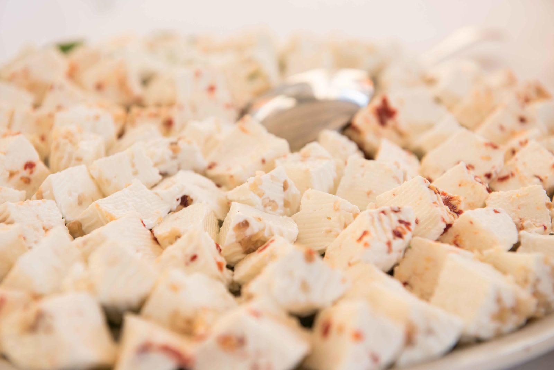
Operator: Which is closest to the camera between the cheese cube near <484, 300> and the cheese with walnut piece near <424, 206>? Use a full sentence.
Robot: Comparing how far the cheese cube near <484, 300> and the cheese with walnut piece near <424, 206> are from the camera, the nearer is the cheese cube.
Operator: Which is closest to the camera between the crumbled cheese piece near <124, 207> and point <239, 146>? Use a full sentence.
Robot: Comparing how far the crumbled cheese piece near <124, 207> and point <239, 146> are from the camera, the nearer is the crumbled cheese piece near <124, 207>.
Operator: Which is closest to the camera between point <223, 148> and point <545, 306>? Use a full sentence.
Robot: Comparing how far point <223, 148> and point <545, 306> are from the camera, the nearer is point <545, 306>.
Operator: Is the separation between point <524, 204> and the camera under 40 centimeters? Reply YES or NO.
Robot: YES
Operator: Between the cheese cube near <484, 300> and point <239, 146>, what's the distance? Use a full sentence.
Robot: A straight line from the cheese cube near <484, 300> to point <239, 146> would be 10.2 centimeters long.
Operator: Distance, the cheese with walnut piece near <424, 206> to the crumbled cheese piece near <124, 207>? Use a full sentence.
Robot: A straight line from the cheese with walnut piece near <424, 206> to the crumbled cheese piece near <124, 207> would be 8.0 centimeters long.
